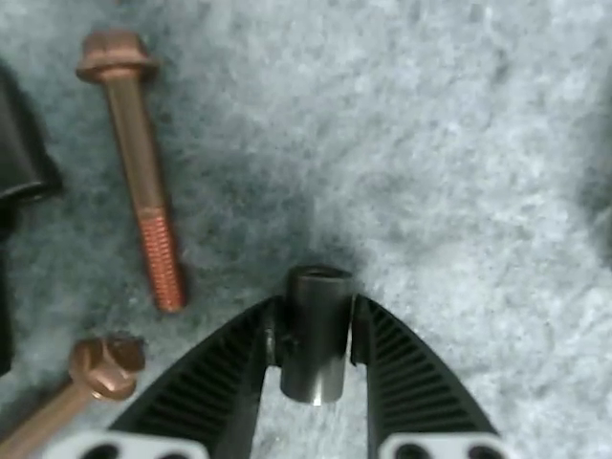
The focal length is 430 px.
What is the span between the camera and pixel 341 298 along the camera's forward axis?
0.356ft

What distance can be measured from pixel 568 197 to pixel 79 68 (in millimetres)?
134

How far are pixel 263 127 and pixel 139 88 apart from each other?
3.3cm

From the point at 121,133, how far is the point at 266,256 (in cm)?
5.0

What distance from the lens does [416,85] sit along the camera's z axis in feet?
0.393

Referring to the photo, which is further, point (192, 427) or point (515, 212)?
point (515, 212)

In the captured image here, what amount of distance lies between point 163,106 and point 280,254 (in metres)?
0.052

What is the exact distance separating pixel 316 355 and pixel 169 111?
76 millimetres

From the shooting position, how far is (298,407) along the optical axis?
12.5 centimetres

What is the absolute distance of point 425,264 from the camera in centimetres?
12.2

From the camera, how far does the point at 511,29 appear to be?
0.120 m

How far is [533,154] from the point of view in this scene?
121mm

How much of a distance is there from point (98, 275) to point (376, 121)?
0.291 ft

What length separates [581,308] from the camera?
0.124m

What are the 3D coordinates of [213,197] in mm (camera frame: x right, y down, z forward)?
(-29, -9, 120)

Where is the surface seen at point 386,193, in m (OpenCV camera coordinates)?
(0.020, -0.010, 0.121)

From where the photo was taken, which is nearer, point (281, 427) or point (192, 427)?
point (192, 427)

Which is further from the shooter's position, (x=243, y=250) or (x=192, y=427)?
(x=243, y=250)

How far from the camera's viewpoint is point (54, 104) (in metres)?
0.119

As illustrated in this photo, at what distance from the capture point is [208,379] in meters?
0.091

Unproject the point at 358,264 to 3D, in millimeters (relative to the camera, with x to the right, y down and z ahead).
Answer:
(12, 10, 121)
